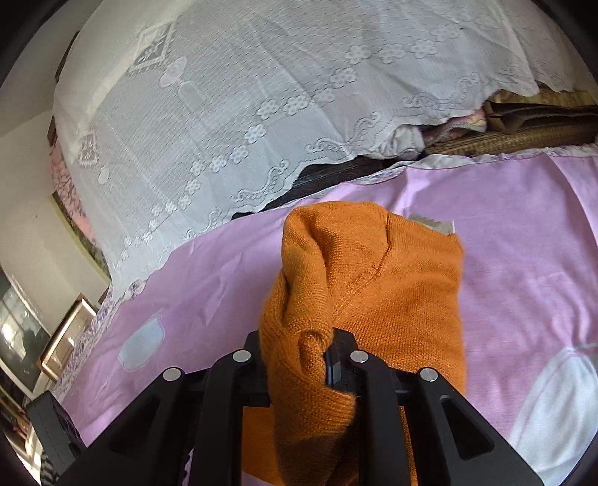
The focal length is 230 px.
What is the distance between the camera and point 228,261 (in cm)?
33.9

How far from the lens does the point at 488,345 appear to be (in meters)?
0.122

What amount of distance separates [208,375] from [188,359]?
8.54 inches

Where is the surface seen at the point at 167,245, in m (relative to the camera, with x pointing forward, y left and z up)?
(0.655, 0.432, 0.029)

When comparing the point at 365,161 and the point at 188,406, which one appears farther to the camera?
the point at 365,161

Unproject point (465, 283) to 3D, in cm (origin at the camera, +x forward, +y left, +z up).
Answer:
(17.1, -15.1, -2.7)

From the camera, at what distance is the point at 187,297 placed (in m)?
0.325

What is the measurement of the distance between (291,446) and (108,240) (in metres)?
0.983

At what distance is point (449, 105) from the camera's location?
28.3cm

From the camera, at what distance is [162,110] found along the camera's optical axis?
0.414 m

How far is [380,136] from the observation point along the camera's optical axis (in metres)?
0.381

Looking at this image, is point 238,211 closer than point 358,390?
No

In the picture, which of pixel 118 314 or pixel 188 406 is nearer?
pixel 188 406

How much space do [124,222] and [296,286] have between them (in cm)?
82.3

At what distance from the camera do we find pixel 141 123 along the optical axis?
0.435 metres

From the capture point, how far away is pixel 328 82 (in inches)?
13.50

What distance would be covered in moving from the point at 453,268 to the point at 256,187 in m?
0.464

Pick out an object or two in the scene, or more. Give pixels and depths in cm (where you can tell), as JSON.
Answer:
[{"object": "white cloth", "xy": [261, 93], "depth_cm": 38.5}, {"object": "orange knitted sweater", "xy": [373, 292]}]
